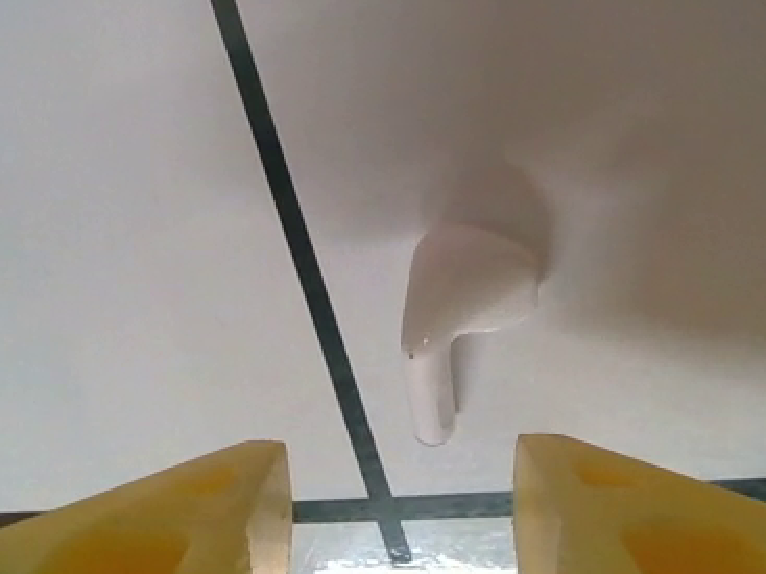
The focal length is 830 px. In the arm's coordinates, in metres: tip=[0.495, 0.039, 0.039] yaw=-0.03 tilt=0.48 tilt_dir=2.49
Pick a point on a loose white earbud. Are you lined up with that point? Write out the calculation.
Loose white earbud: pixel (456, 295)
Spot straight below the gripper: (467, 390)
Error right in the picture ≈ 0.001 m
Error up in the picture ≈ 0.016 m
Picture right, in the arm's axes = (cos(yaw), sin(yaw)) = (cos(-0.03), sin(-0.03)) = (1.000, -0.030)
Picture up, in the arm's axes = (-sin(yaw), cos(yaw)) = (0.030, 1.000)
Move = error right × picture right + error up × picture up = 0.001 × (1.000, -0.030) + 0.016 × (0.030, 1.000) = (0.001, 0.016) m
Target = tip + move = (0.495, 0.039) + (0.001, 0.016) = (0.496, 0.055) m
Length of the move = √(0.001² + 0.016²) = 0.016 m
Lined up (within 0.02 m)? 0.016 < 0.02, so yes
